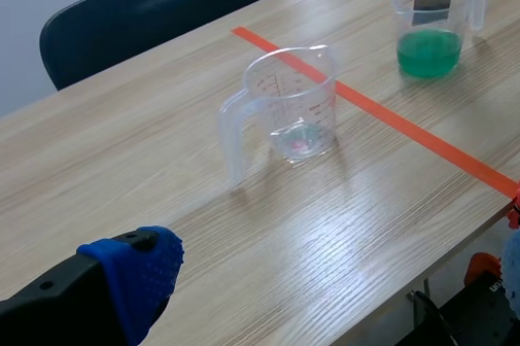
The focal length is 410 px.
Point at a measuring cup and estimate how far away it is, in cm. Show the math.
Location: (291, 104)
Edges: (219, 131), (334, 89)
Size in the image = √((334 - 219)² + (131 - 89)²) = 122 px
Actual size ≈ 11.5 cm
Depth = focal length × actual size / size in the image = 410 × 11.5 / 122 = 38.6 cm
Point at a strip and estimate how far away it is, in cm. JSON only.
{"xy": [473, 166], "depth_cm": 39.0}
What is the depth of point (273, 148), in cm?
45.1
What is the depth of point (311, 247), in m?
0.356
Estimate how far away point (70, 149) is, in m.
0.511
